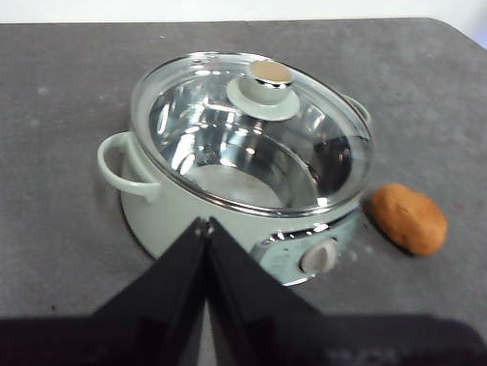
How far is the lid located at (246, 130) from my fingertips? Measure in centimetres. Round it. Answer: 40
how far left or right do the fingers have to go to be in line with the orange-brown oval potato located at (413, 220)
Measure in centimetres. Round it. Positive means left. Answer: -23
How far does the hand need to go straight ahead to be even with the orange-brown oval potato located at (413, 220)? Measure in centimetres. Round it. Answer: 31
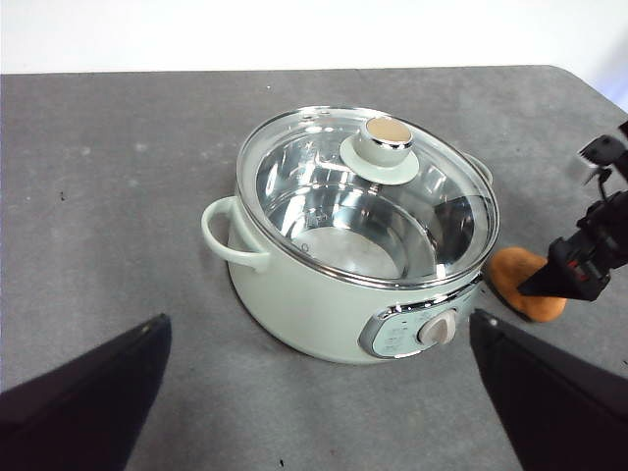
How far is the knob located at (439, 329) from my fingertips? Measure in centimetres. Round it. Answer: 25
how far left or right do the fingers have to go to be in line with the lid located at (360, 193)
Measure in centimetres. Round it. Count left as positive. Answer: -5
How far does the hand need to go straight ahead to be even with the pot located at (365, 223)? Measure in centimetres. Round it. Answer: 39
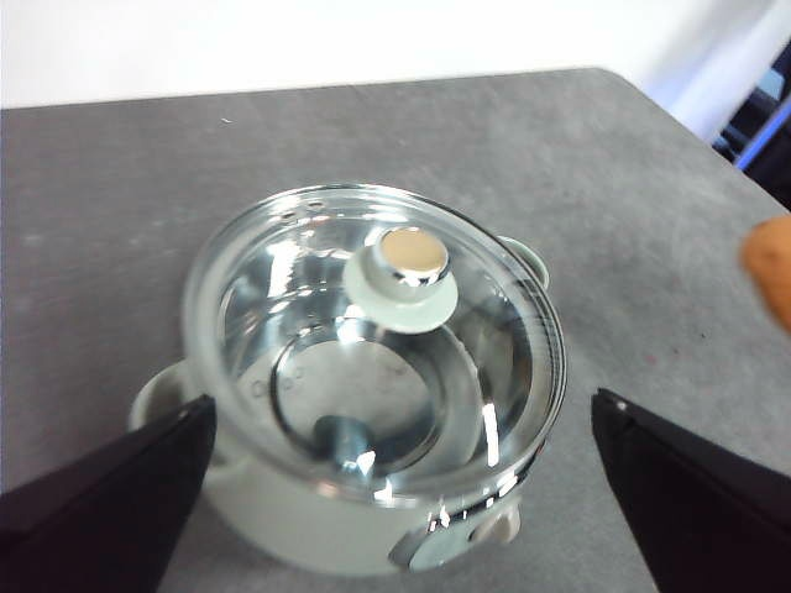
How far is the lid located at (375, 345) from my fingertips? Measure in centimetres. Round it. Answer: 36
